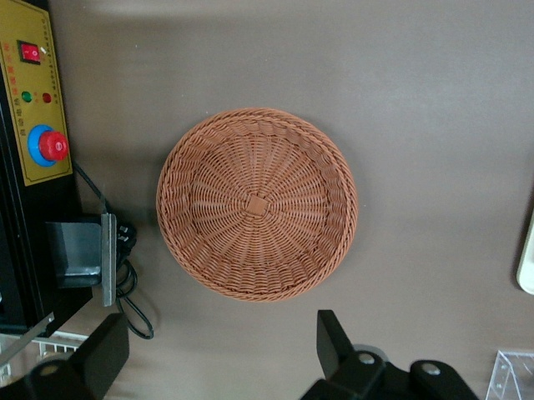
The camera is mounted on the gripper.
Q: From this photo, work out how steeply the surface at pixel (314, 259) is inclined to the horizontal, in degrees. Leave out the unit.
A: 60
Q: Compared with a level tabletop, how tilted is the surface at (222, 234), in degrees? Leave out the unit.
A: 1
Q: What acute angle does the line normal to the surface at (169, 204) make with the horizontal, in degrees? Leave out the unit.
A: 38
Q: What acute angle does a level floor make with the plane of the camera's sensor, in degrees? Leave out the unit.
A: 16
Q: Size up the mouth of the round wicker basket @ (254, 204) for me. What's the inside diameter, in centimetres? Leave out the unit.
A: 27
